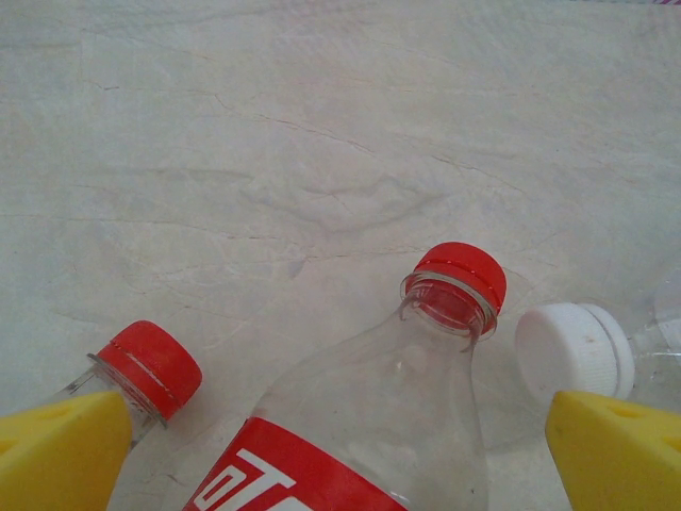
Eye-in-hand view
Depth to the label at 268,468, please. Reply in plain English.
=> Looks like 0.081 m.
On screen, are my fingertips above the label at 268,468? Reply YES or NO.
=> YES.
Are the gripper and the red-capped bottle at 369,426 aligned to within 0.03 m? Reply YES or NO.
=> YES
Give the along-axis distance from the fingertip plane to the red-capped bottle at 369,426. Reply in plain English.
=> The red-capped bottle at 369,426: 0.007 m.
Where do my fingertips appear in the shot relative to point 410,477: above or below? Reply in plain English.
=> In the shot, the fingertips are above point 410,477.
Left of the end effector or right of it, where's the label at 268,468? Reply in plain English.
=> Left, that's it.
